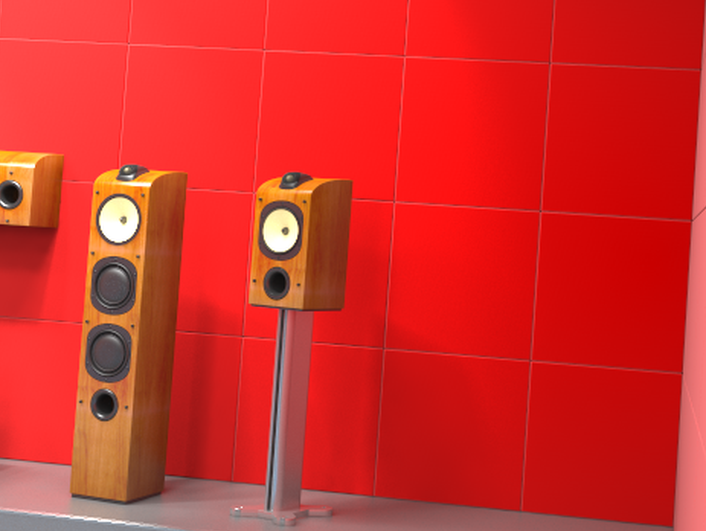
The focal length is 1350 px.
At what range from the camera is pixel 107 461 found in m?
4.26

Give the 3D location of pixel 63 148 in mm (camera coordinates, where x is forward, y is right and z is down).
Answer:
(4866, -1032, -418)

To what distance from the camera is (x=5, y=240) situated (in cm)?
491

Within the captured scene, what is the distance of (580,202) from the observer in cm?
447

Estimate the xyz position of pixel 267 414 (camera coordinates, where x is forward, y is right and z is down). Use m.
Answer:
(4.71, -0.29, 0.51)

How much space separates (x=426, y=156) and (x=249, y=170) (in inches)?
24.6

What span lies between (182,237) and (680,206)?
5.36 ft

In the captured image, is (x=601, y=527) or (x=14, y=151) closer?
(x=601, y=527)

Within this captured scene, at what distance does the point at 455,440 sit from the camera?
4563 millimetres

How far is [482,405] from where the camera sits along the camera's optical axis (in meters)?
4.55

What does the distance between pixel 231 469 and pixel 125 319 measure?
0.78 meters

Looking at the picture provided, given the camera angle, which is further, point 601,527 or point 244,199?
point 244,199

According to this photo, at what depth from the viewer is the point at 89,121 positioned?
4.85 metres

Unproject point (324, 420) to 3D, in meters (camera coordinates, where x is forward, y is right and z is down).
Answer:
(4.66, -0.10, 0.53)

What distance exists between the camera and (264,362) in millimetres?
4709

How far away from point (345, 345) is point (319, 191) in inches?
29.1

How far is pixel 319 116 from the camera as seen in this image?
15.3 feet

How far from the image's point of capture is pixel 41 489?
4.42m

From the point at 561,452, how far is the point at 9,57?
2403 millimetres

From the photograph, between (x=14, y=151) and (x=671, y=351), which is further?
(x=14, y=151)

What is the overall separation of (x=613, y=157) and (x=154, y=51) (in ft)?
5.43
